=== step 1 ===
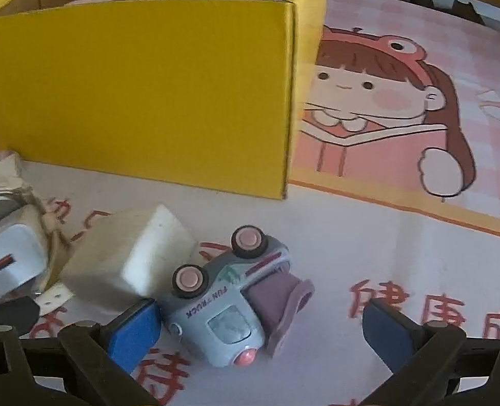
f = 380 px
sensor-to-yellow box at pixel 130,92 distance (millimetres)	176
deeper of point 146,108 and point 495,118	point 495,118
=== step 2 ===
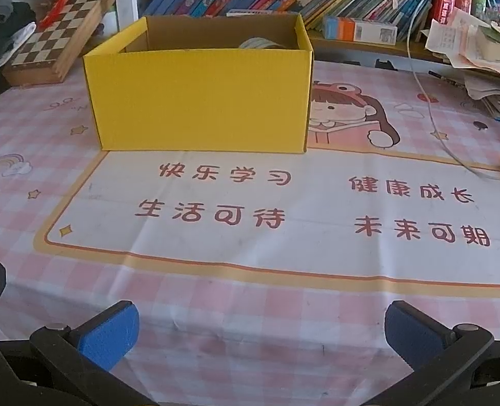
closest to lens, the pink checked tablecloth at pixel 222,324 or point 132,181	pink checked tablecloth at pixel 222,324
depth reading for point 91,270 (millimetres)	286
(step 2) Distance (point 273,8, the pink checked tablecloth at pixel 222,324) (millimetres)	687
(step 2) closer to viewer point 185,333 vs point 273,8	point 185,333
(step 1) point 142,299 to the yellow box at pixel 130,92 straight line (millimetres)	102
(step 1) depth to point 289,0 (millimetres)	129
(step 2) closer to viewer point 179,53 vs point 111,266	point 111,266
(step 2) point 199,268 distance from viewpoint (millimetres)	290
